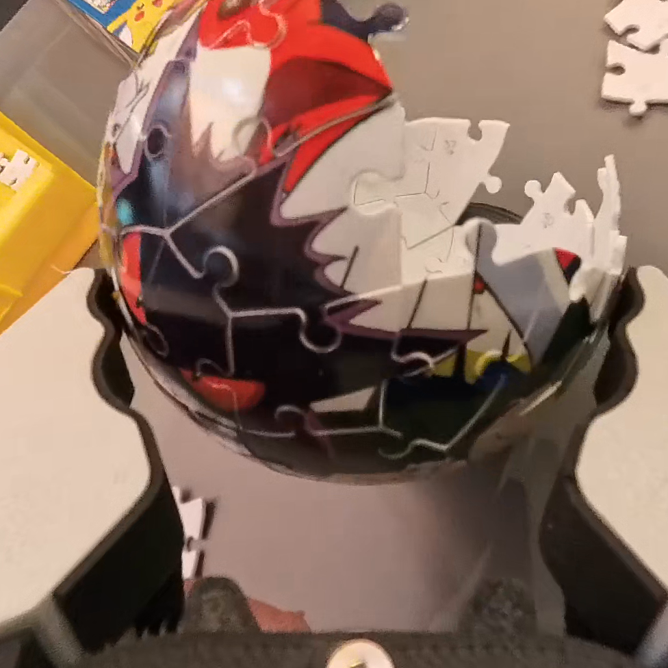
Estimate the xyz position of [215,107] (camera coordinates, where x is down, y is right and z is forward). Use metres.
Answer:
(-0.035, -0.018, 0.083)

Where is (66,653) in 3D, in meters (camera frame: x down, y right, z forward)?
(0.035, -0.029, 0.065)

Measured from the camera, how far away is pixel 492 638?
2.08 inches

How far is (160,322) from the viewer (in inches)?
3.83

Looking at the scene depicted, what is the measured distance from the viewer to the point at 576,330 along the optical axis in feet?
0.33

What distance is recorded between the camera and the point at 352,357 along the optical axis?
3.41 inches

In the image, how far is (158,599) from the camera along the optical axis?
0.676 feet

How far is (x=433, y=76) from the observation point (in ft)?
0.79

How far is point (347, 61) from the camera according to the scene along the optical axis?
0.08 meters

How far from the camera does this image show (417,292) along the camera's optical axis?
81 millimetres

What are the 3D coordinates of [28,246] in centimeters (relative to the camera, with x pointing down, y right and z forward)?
(-4.2, -14.2, 26.5)

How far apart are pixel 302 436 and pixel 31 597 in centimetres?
4.7

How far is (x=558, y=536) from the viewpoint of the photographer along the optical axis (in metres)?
0.07
